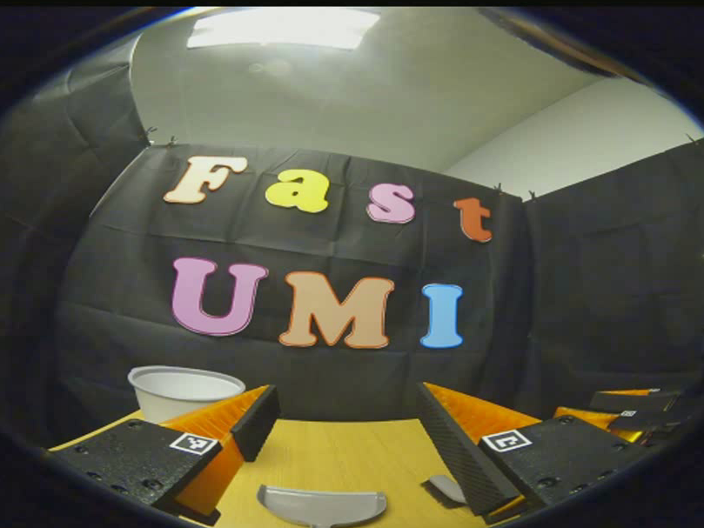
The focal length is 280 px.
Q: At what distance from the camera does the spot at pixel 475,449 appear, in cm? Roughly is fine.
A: Approx. 6 centimeters.
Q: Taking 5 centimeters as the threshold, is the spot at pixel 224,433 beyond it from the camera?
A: Yes.
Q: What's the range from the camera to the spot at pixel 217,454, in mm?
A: Approx. 61 millimeters.
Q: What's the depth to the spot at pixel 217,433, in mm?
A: Approx. 77 millimeters.
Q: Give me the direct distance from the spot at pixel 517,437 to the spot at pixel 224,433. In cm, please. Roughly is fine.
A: Approx. 10 centimeters.
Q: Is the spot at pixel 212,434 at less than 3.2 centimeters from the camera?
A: No.
